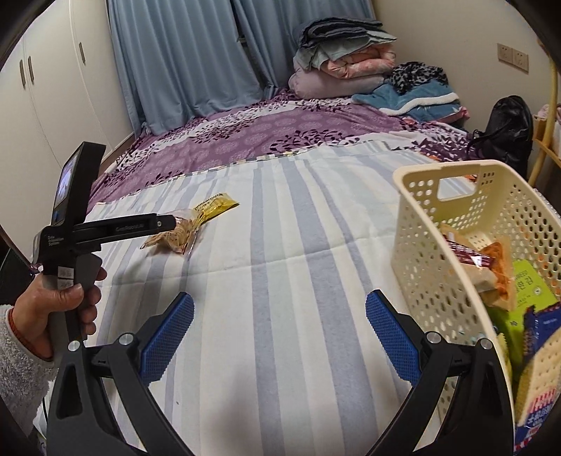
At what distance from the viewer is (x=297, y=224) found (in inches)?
11.27

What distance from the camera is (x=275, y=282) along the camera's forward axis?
22.7 centimetres

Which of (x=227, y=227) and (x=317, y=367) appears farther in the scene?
(x=227, y=227)

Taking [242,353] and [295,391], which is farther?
[242,353]

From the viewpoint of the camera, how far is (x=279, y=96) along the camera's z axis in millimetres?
1213

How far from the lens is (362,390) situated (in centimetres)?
12.9

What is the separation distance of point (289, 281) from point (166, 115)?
1.505 meters

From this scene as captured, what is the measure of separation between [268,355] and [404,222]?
162mm

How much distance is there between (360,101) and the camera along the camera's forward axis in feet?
3.042

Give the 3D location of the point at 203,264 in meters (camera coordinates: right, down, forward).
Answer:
(-0.098, 0.042, 0.265)

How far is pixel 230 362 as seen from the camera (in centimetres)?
17.0

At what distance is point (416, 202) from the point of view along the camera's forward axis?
126 millimetres

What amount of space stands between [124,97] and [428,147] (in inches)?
69.36

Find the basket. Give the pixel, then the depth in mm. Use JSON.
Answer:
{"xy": [438, 246], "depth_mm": 102}

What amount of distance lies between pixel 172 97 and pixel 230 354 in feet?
5.040

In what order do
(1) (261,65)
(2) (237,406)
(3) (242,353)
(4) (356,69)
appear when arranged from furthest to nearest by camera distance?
(1) (261,65)
(4) (356,69)
(3) (242,353)
(2) (237,406)

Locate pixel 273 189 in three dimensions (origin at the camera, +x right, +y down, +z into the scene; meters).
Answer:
(-0.011, -0.074, 0.375)

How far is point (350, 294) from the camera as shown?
19.7cm
